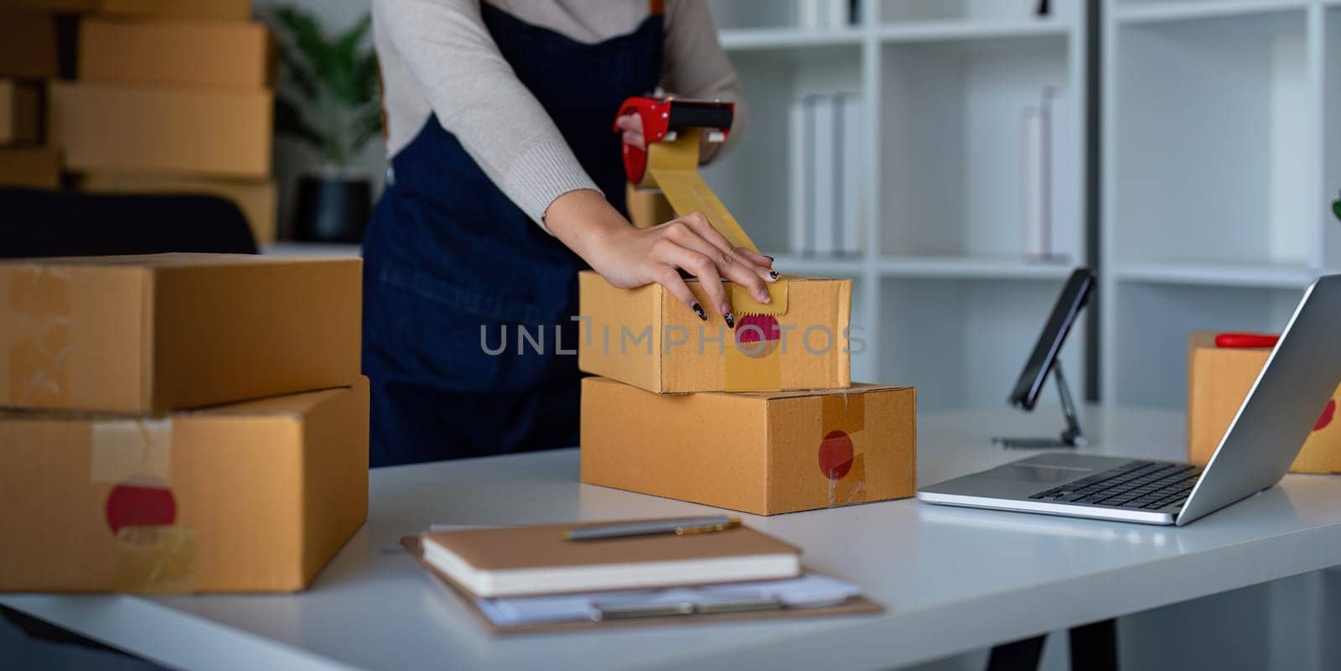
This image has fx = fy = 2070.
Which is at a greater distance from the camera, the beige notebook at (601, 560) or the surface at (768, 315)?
The surface at (768, 315) is further.
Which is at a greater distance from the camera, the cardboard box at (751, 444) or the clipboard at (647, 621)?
The cardboard box is further.
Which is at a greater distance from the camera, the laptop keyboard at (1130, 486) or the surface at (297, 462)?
The laptop keyboard at (1130, 486) is further.
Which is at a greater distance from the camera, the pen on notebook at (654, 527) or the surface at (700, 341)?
The surface at (700, 341) is further.
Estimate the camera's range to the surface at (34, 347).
Depth: 1.28 metres.
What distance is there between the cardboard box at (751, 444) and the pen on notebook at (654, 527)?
I'd say 0.20 metres.
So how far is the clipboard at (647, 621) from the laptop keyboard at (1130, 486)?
0.53 metres or so.
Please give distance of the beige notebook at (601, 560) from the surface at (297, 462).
About 0.20 metres apart.
